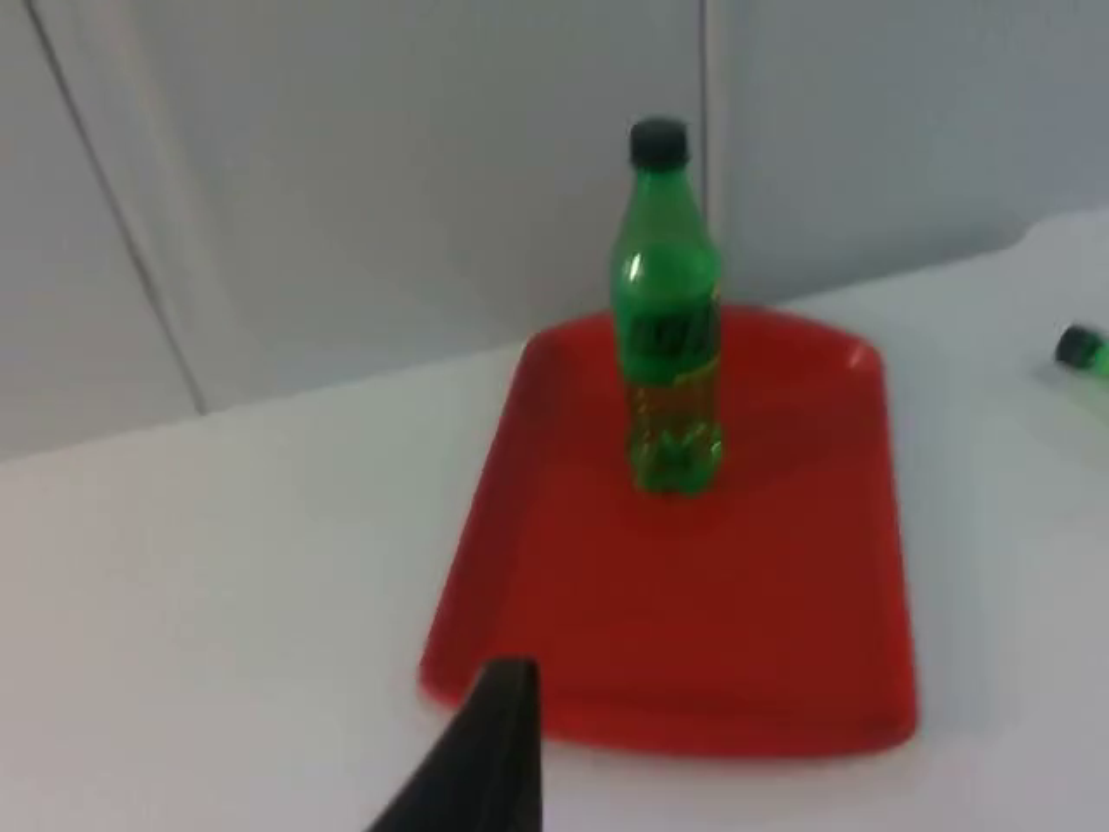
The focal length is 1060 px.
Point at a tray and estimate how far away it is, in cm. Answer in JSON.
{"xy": [693, 643], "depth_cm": 57.4}
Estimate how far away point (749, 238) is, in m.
0.820
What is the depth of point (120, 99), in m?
0.622
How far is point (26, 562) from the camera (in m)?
0.670
